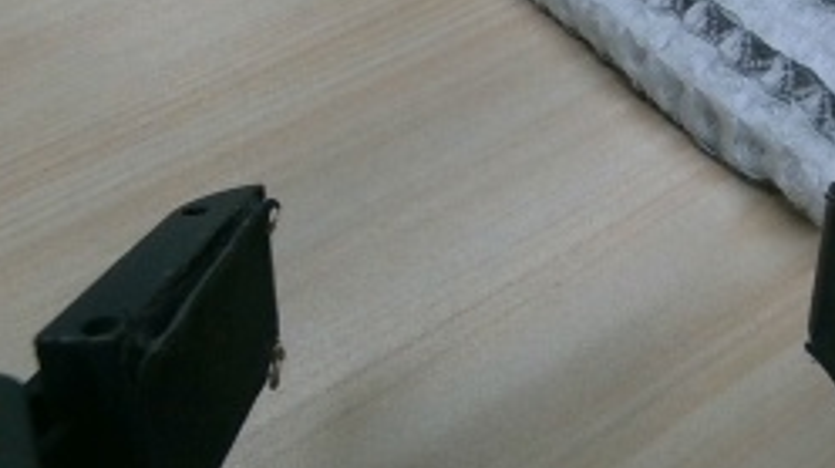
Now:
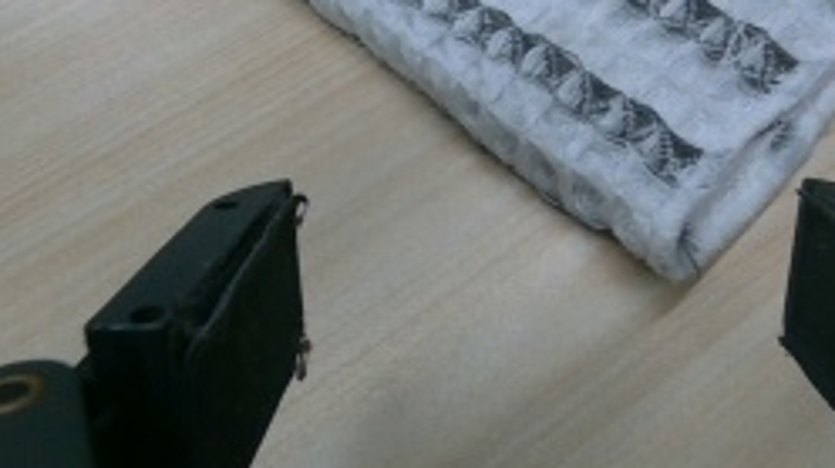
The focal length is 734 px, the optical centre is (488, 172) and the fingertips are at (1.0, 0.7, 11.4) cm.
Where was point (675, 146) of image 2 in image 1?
[833, 108]
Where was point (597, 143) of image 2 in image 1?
[761, 97]
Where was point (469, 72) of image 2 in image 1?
[636, 19]
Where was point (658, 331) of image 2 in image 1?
[799, 288]
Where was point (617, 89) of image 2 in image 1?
[777, 49]
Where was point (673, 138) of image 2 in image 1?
[833, 100]
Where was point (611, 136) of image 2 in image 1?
[774, 92]
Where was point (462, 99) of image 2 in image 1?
[630, 45]
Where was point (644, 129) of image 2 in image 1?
[804, 89]
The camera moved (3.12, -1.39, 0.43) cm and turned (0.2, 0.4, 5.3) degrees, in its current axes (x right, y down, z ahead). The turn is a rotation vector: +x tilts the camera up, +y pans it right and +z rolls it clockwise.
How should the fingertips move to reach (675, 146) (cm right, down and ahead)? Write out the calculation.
Match in image 1: (833, 108)
Lens distortion: small
Corrected for the turn = (833, 108) rotated by (-0.2, -0.4, -5.3) degrees = (819, 80)
Shift in x = 819 - 675 = 144 px
Pixels from centre = 819 - 488 = 331 px
Depth = (focal length · move right - pixels from centre · move ahead) / shift = (734 · 3.12 - 331 · 0.43) / 144 = (2290.08 - 142.33) / 144 = 2147.75 / 144 = 14.9 cm
Right of the camera = (x - centre x) · depth / focal length = (675 - 488) · 14.9 / 734 = 3.8 cm
Down from the camera = (y - centre y) · depth / focal length = (146 - 172) · 14.9 / 734 = -0.5 cm
From the fingertips = (right, down, depth) - fingertips = (3.8, -0.5, 14.9) - (1.0, 0.7, 11.4) = (2.8, -1.2, 3.5) cm
Would closing now pinch that exact spot? no
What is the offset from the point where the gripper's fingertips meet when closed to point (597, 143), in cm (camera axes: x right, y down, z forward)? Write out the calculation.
Match in image 1: (761, 97)
Lens distortion: small
Corrected for the turn = (761, 97) rotated by (-0.2, -0.4, -5.3) degrees = (747, 75)
Shift in x = 747 - 597 = 150 px
Pixels from centre = 747 - 488 = 259 px
Depth = (focal length · move right - pixels from centre · move ahead) / shift = (734 · 3.12 - 259 · 0.43) / 150 = (2290.08 - 111.37) / 150 = 2178.71 / 150 = 14.5 cm
Right of the camera = (x - centre x) · depth / focal length = (597 - 488) · 14.5 / 734 = 2.2 cm
Down from the camera = (y - centre y) · depth / focal length = (143 - 172) · 14.5 / 734 = -0.6 cm
From the fingertips = (right, down, depth) - fingertips = (2.2, -0.6, 14.5) - (1.0, 0.7, 11.4) = (1.2, -1.3, 3.1) cm
Would closing now pinch that exact spot? no
